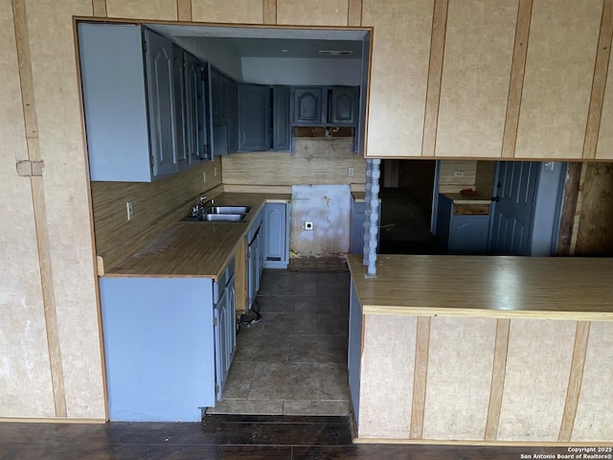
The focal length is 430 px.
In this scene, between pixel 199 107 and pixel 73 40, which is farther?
pixel 199 107

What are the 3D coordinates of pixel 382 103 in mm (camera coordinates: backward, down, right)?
(-2094, -608, 367)

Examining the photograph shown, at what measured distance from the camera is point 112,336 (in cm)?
239

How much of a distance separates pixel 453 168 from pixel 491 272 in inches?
132

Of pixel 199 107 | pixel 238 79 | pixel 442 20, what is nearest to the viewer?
pixel 442 20

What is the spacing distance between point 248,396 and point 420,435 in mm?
1073

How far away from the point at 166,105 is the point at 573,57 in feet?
6.93

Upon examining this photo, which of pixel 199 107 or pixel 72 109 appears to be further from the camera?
pixel 199 107

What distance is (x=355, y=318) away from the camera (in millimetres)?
2500

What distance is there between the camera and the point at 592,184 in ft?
11.6

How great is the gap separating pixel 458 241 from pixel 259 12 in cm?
389

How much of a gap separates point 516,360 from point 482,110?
126 centimetres

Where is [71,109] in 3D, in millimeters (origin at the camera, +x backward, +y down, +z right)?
(-2084, -577, -1129)

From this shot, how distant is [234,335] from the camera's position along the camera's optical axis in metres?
3.09

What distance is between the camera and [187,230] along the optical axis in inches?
137

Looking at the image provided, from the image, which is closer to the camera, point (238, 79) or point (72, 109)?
point (72, 109)

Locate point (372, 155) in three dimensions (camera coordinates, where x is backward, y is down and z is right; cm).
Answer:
(-215, -37, 33)

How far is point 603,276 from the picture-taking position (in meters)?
2.51

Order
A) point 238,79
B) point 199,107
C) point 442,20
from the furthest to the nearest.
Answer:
point 238,79
point 199,107
point 442,20

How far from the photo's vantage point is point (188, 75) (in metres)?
2.98

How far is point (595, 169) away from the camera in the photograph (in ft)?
11.6

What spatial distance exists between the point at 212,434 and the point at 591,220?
3381 millimetres

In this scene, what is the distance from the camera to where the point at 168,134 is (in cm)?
254
